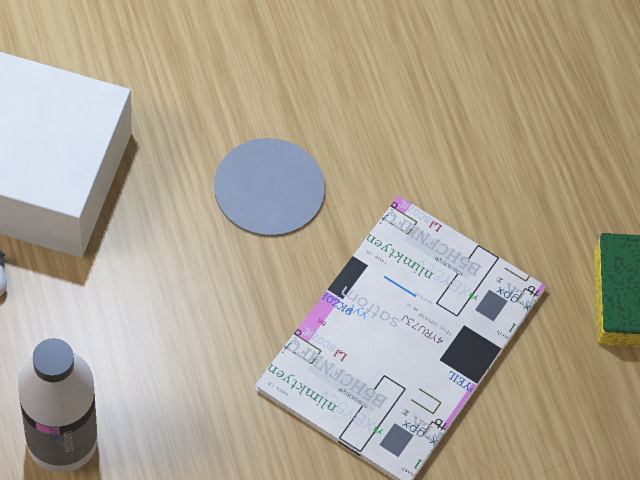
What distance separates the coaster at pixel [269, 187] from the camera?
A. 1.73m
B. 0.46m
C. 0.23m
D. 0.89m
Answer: A
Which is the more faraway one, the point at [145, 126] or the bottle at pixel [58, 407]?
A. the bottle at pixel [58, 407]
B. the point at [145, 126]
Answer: B
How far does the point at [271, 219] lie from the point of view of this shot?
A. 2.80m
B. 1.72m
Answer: B
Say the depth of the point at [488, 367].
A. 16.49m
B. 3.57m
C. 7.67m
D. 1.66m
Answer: D
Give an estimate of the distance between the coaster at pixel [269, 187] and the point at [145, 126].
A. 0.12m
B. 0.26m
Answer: A
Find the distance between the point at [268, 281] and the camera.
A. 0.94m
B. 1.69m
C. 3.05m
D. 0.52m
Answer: B
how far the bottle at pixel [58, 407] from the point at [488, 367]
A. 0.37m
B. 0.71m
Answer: A
